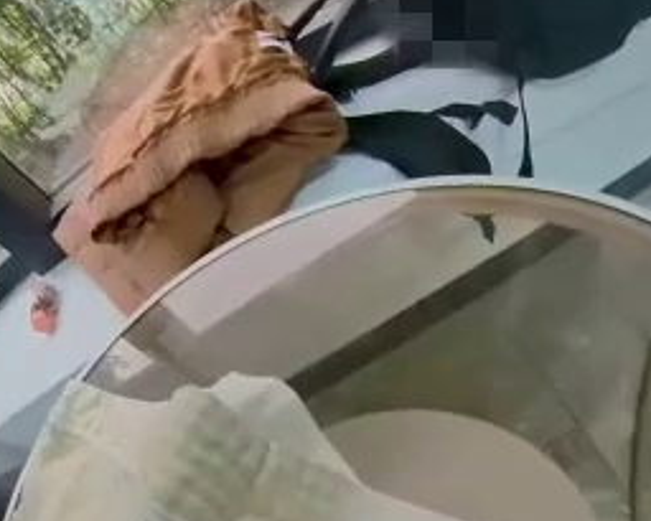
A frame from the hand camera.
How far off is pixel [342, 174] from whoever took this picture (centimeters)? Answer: 43.3 centimeters
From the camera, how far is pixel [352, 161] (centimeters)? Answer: 44.3 centimeters
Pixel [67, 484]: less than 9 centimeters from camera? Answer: nope
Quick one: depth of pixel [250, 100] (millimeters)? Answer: 382 millimeters
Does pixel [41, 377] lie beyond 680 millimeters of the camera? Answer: nope
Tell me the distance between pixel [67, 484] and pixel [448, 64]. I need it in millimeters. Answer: 613 millimeters
